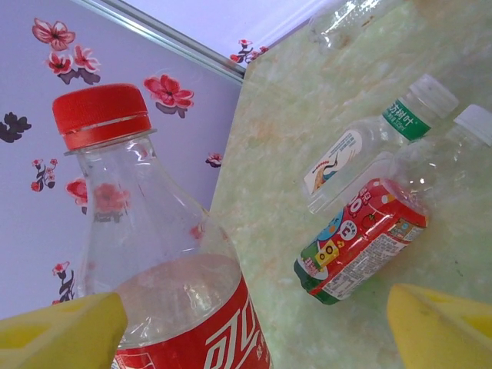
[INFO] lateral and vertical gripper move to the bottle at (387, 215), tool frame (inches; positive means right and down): 4.3, 2.0
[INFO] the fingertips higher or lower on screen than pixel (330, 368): higher
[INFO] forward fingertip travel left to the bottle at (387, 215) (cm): 13.6
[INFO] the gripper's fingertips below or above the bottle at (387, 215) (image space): below
